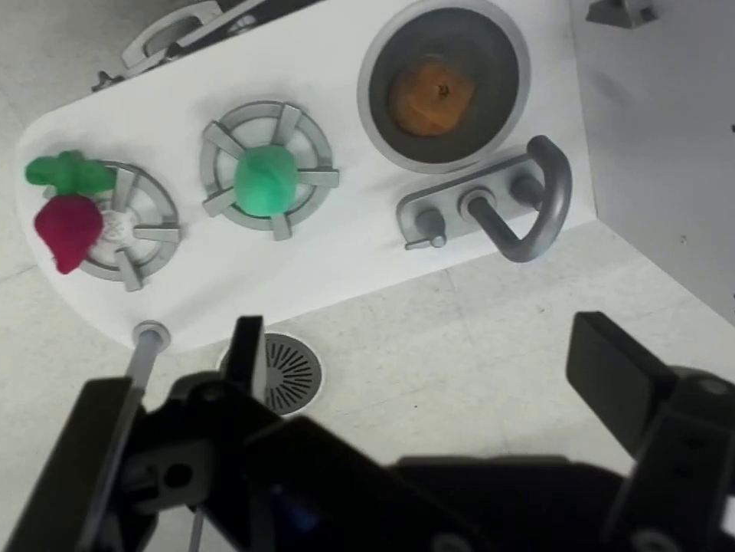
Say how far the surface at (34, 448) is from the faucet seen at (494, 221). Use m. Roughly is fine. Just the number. 1.44
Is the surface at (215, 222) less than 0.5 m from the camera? No
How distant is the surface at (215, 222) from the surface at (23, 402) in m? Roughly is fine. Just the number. 1.10
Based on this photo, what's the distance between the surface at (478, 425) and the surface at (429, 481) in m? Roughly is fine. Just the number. 1.52
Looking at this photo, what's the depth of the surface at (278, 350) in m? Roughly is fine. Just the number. 1.37
